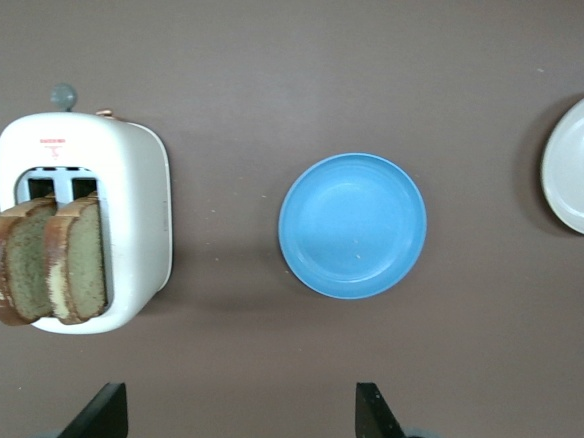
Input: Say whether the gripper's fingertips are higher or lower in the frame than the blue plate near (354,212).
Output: lower
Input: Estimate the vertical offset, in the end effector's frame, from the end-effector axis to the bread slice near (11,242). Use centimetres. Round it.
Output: 5 centimetres up
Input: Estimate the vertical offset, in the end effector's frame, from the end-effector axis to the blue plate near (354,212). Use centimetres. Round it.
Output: 7 centimetres up
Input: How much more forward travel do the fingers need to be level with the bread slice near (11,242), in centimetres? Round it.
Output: 16 centimetres
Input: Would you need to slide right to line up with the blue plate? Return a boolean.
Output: true
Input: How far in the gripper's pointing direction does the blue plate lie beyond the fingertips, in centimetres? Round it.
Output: 38 centimetres
